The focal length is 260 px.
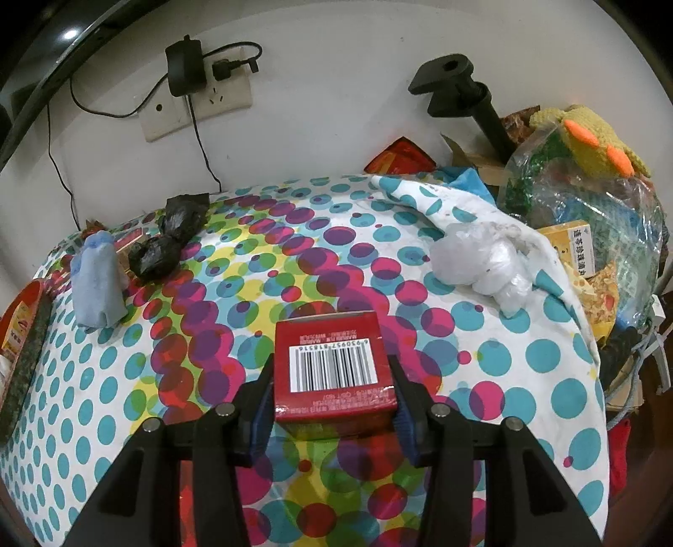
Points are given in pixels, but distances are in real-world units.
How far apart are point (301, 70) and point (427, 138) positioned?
0.186m

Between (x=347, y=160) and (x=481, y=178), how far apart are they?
0.175 meters

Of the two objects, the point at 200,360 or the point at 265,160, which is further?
the point at 265,160

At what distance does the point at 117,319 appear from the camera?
0.540 ft

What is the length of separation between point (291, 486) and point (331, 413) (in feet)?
0.183

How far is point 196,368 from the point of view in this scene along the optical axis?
0.143 m

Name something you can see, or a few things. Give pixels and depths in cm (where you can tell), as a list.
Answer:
- white plastic bag (480, 261): 14.1 cm
- dotted cloth (505, 358): 12.4 cm
- yellow plush toy (589, 139)
- black crumpled bag (168, 240): 21.4 cm
- blue-grey soft toy (99, 286)
- red box (332, 366): 9.2 cm

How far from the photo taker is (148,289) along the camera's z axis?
0.672 feet

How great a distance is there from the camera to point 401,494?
0.085 m

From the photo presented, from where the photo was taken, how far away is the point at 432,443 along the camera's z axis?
6.3cm

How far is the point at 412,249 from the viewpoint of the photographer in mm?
201

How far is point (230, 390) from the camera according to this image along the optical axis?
0.132 metres

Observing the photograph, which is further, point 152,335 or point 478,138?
point 478,138

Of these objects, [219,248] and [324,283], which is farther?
[219,248]

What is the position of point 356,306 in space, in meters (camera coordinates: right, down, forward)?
(0.015, 0.014, 0.167)

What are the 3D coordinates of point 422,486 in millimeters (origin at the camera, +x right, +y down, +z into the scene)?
(41, 93, 86)

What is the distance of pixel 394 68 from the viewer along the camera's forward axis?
0.220m

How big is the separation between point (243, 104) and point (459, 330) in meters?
0.333
